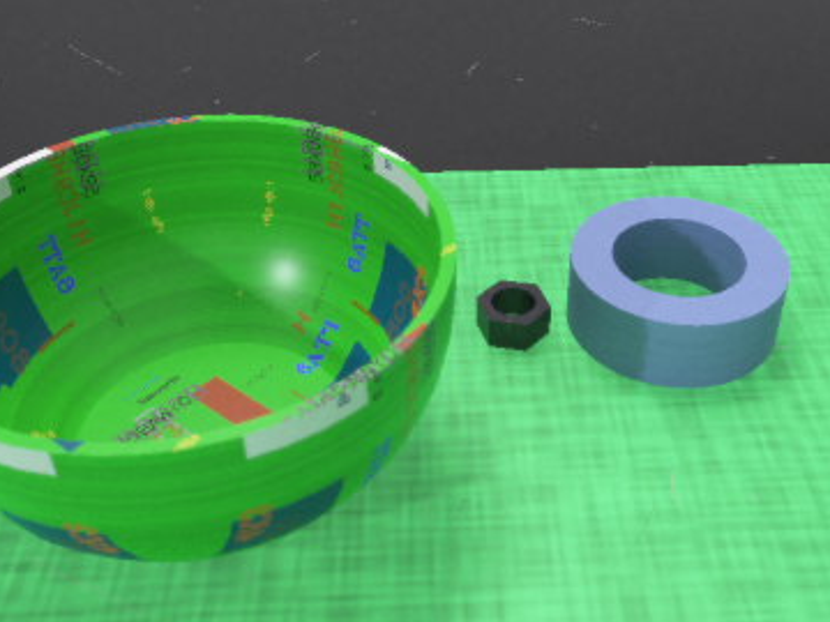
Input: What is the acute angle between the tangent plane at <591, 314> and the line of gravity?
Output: ~0°
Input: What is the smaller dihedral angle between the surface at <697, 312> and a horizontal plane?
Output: ~1°
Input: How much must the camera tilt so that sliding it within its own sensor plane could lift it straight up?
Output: ~39°
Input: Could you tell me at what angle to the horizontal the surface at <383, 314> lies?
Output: ~58°
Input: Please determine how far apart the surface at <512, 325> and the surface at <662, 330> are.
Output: ~4 cm
